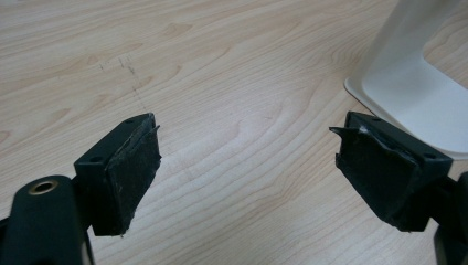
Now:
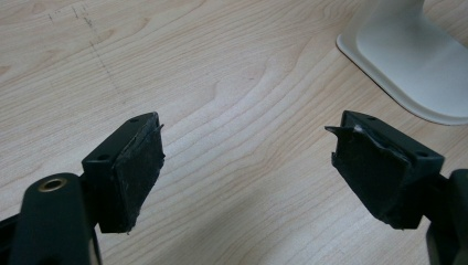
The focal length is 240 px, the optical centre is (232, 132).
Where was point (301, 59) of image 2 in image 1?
[313, 99]
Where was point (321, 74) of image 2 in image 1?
[332, 113]
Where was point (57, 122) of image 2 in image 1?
hidden
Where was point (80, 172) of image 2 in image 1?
hidden
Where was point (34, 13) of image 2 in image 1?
[89, 64]
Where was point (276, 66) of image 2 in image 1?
[291, 107]
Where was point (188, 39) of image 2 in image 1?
[214, 83]
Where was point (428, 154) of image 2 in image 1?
on the gripper
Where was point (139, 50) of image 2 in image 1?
[173, 93]
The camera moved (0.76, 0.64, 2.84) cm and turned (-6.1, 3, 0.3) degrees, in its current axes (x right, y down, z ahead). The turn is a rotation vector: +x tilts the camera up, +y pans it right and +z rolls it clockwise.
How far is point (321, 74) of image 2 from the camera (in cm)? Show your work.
Same point in image 1: (332, 113)
Lens distortion: small
Corrected for the turn = (332, 113) rotated by (6.1, -3, -0.3) degrees = (319, 87)
Shift in y = 87 - 74 = 13 px
Pixels from centre = 87 - 132 = -45 px
Depth = (focal length * move down - pixels from centre * move ahead) / shift = (240 * 0.64 - (-45) * 2.84) / 13 = (153.6 - (-127.8)) / 13 = 281.4 / 13 = 21.6 cm
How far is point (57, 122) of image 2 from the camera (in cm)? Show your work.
Same point in image 1: hidden, so can't triangulate
Estimated depth: about 16.8 cm
